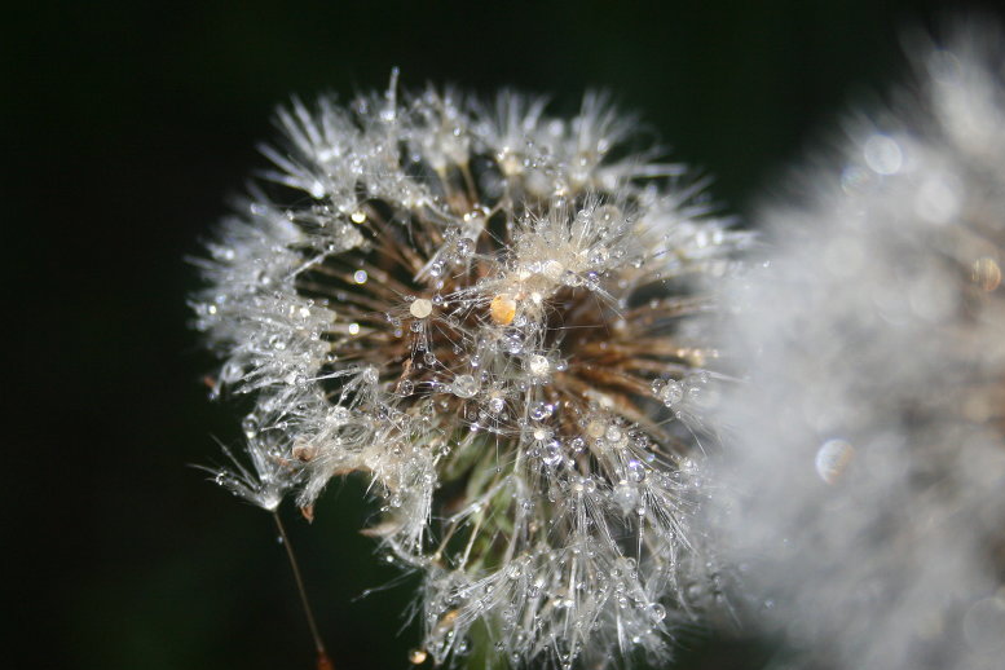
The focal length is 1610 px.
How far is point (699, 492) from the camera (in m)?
0.10
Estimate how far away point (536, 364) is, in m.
0.10
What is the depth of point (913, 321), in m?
0.11
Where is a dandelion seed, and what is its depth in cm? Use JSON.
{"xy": [484, 360], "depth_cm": 9.8}
